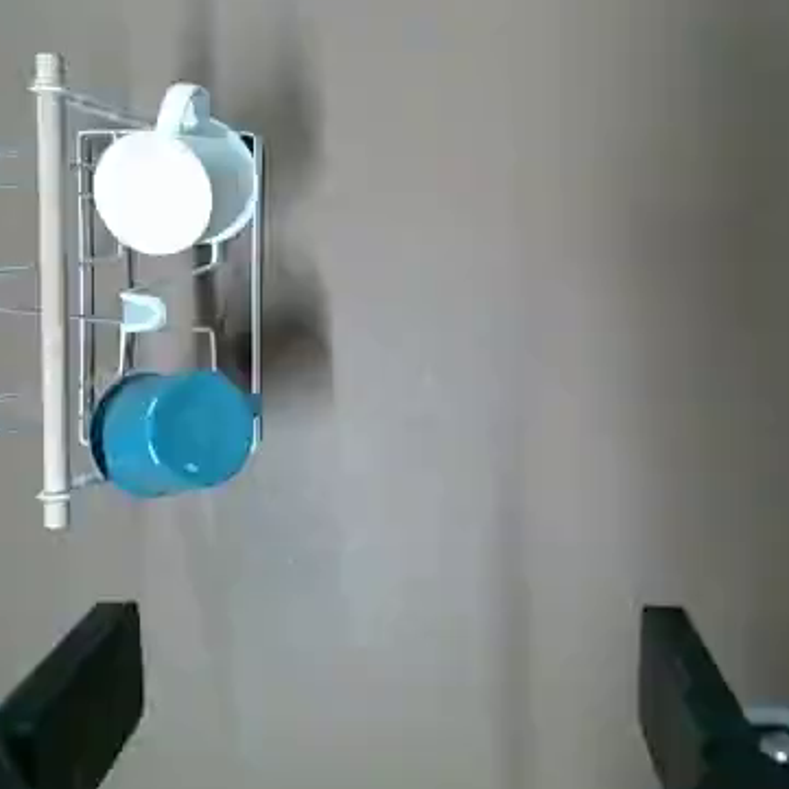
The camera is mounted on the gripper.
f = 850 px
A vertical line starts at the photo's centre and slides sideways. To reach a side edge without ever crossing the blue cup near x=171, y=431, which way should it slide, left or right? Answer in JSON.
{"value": "right"}

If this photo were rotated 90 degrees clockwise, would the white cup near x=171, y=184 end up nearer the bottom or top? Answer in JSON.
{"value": "top"}

